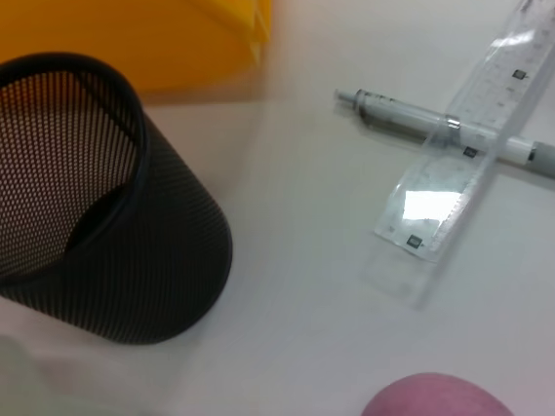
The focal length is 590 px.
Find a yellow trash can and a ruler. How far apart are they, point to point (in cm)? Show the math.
Yellow trash can: at (177, 17), depth ≈ 25.0 cm
Ruler: at (430, 199), depth ≈ 25.4 cm
Gap in the image plane ≈ 13.2 cm
Depth gap = 25.4 - 25.0 = 0.4 cm
Distance = √(gap in the image plane² + depth gap²) = √(13.2² + 0.4²) = 13.2 cm
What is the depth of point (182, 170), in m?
0.231
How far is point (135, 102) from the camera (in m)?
0.195
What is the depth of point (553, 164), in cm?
26.0
